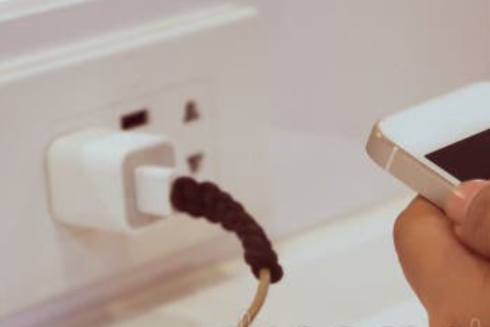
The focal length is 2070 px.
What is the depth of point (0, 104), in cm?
50.3
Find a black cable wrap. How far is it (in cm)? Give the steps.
Position in the image: (228, 221)
Edges: (179, 179), (282, 271)
Size in the image = √((282 − 179)² + (271 − 179)²) = 138 px
Physical size ≈ 3.4 cm
Depth = focal length × physical size ÷ size in the image = 2070 × 3.4 ÷ 138 = 51.0 cm
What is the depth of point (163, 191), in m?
0.52
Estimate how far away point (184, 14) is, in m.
0.55
